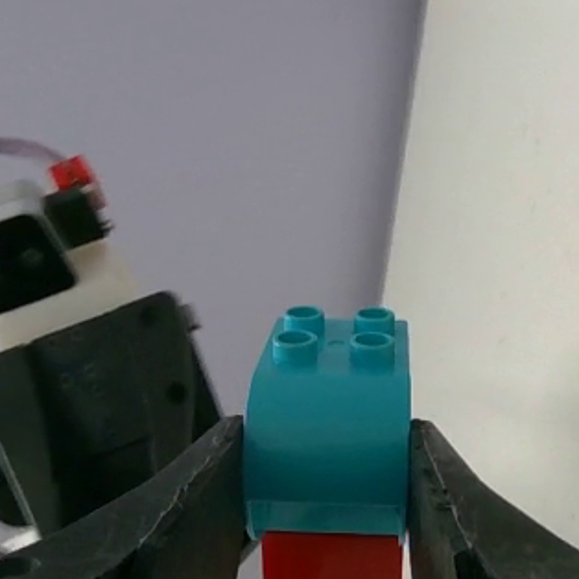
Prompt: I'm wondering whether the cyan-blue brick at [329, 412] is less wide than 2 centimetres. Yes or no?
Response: No

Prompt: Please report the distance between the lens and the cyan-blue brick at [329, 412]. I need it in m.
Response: I'd estimate 0.142 metres.

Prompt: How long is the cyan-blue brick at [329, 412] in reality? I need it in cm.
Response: Around 4.9 centimetres long.

